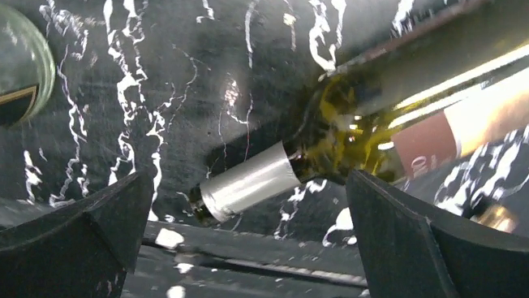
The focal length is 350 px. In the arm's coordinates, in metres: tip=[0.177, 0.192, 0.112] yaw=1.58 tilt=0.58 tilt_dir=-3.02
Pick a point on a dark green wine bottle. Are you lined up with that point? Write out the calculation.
Dark green wine bottle: at (428, 88)
Spot straight below the gripper: (259, 117)
Offset right in the picture ≈ 0.088 m
Offset up in the picture ≈ 0.030 m
Picture right, in the arm's axes = (cos(yaw), sin(yaw)) = (cos(1.58), sin(1.58)) = (-0.009, 1.000)
Picture up, in the arm's axes = (-sin(yaw), cos(yaw)) = (-1.000, -0.009)
Move = offset right × picture right + offset up × picture up = 0.088 × (-0.009, 1.000) + 0.030 × (-1.000, -0.009) = (-0.031, 0.088) m
New position = tip + move = (0.177, 0.192) + (-0.031, 0.088) = (0.146, 0.280) m
Length of the move = √((-0.031)² + 0.088²) = 0.093 m
Lined up (within 0.02 m)? 0.093 ≥ 0.02, so no
